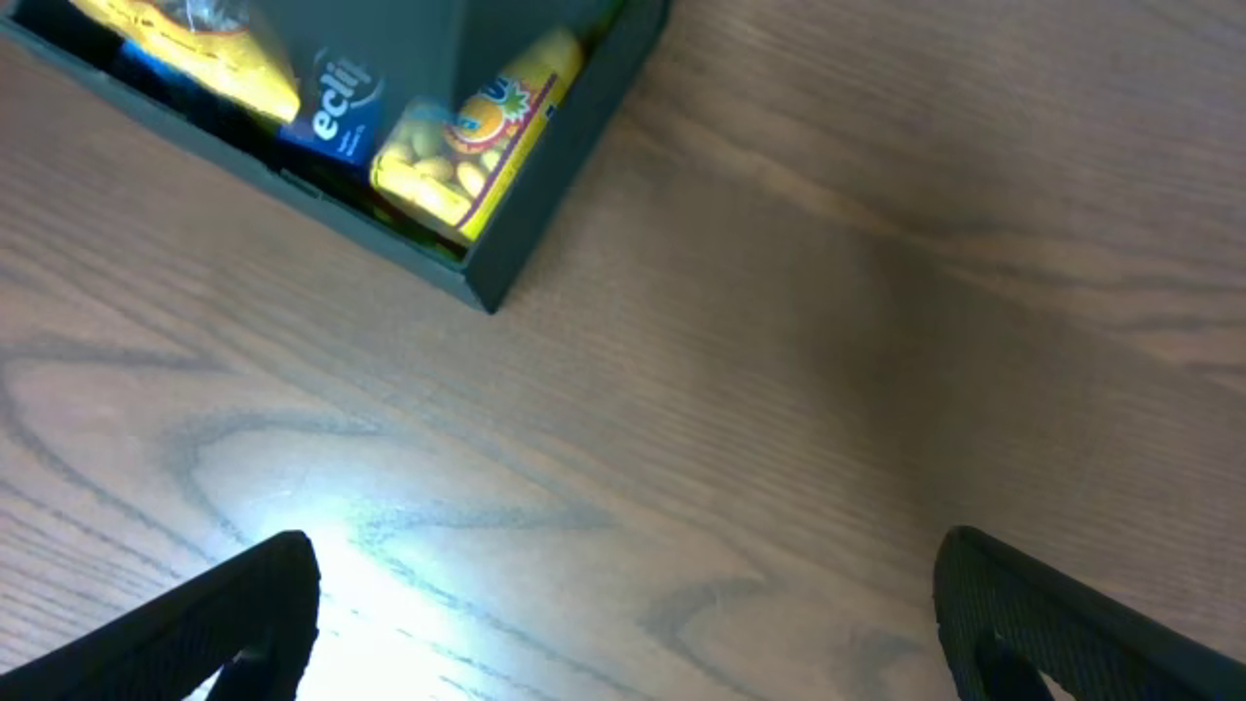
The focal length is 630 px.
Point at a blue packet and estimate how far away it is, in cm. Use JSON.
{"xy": [335, 125], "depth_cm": 25.4}
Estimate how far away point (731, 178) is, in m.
0.32
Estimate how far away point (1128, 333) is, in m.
0.33
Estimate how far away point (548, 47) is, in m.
0.25
